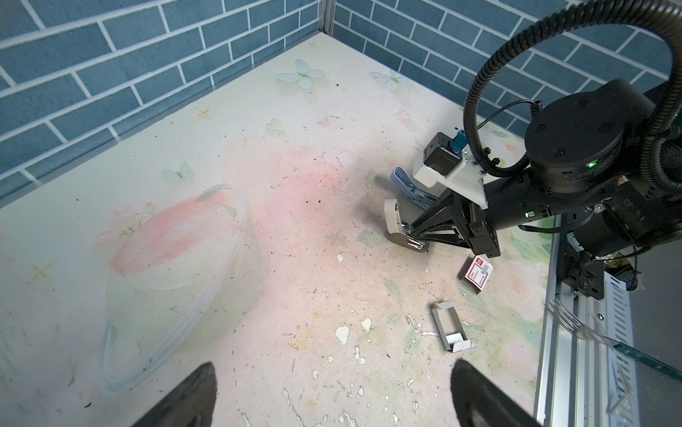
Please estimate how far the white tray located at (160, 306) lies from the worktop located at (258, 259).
12.5cm
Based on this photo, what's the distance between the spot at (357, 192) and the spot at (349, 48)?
48.1cm
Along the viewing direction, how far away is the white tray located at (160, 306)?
Maybe 29.1cm.
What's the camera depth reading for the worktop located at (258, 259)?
The worktop located at (258, 259) sits about 33.8cm away.
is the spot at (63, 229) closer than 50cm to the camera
Yes
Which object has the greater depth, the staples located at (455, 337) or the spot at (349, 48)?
That's the spot at (349, 48).
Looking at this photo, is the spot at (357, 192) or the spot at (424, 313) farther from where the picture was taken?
I think the spot at (357, 192).
